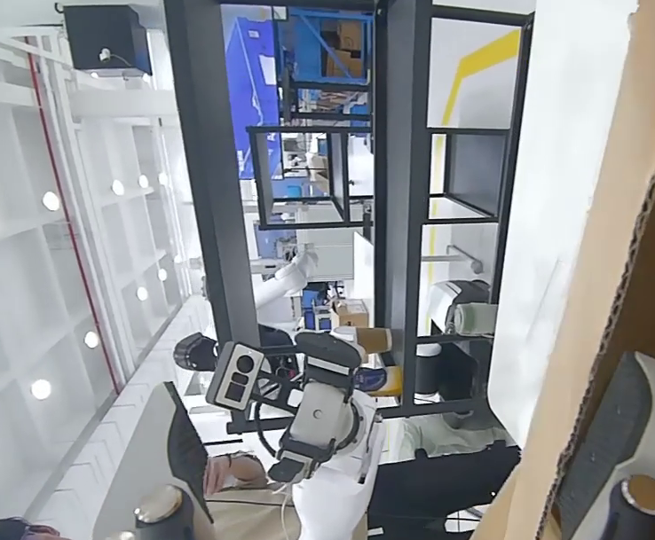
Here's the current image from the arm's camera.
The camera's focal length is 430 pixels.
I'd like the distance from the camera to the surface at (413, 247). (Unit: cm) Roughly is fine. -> roughly 76 cm
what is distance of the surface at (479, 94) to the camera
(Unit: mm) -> roughly 2213 mm
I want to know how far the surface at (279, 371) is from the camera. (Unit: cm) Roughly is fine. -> roughly 45 cm
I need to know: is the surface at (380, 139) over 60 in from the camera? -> nope
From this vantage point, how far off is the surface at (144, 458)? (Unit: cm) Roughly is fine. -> roughly 9 cm
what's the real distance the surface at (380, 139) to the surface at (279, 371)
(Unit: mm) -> roughly 739 mm
